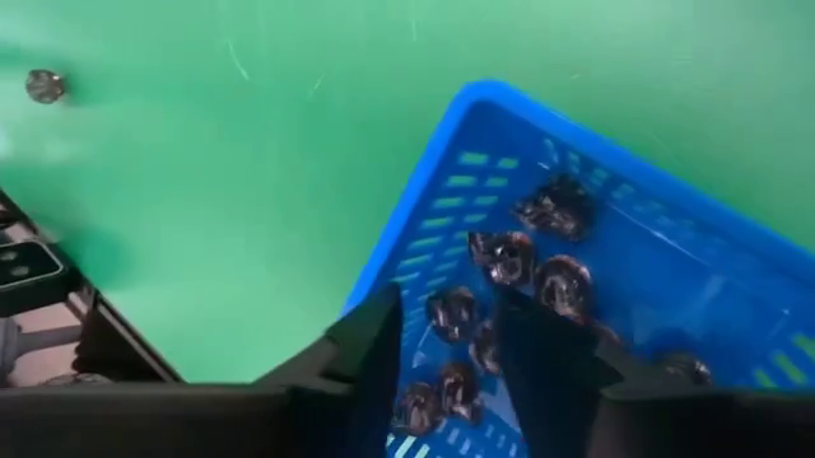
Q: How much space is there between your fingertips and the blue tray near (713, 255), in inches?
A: 3
